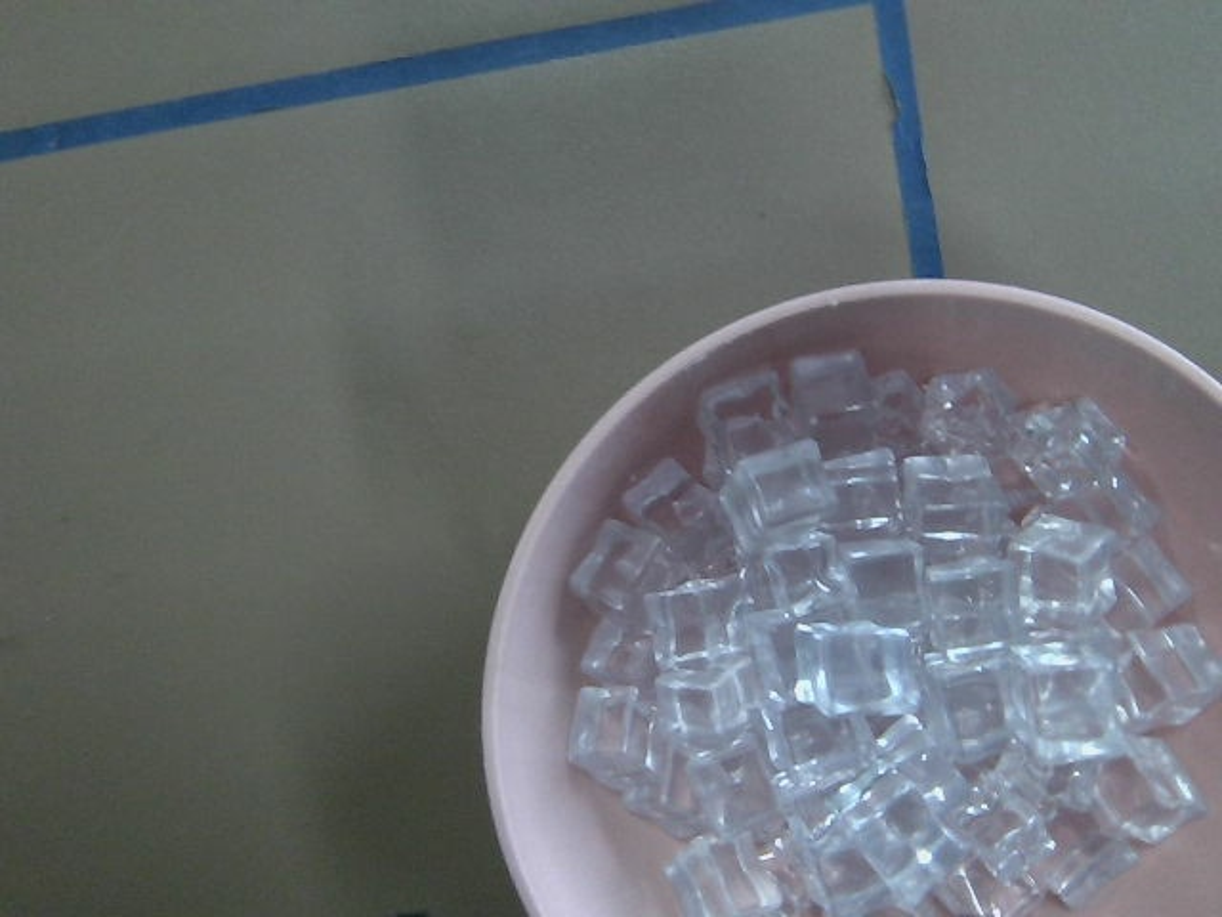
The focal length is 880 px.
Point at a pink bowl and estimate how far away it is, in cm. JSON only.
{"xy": [583, 858], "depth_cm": 23.8}
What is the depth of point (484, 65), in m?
0.30
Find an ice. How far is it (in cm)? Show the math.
Pixel: (854, 667)
Edges: (798, 671), (916, 667)
Size in the image = sqrt((916 - 798)**2 + (671 - 667)**2) = 118 px
Real size ~ 2.9 cm
Depth = focal length * real size / size in the image = 880 * 2.9 / 118 = 21.6 cm
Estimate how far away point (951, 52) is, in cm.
29.5
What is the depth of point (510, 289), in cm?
30.3
